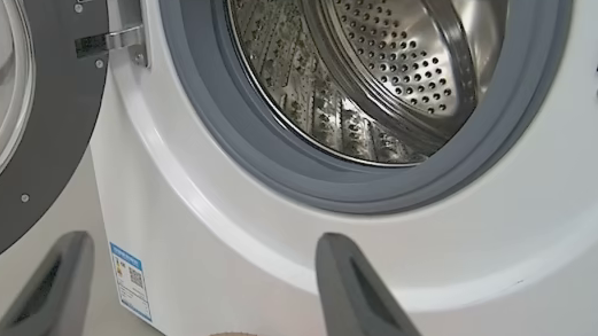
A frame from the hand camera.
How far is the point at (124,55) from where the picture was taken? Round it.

55 centimetres

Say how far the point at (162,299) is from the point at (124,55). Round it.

30 centimetres

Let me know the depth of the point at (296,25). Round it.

75 centimetres

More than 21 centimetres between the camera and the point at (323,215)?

Yes

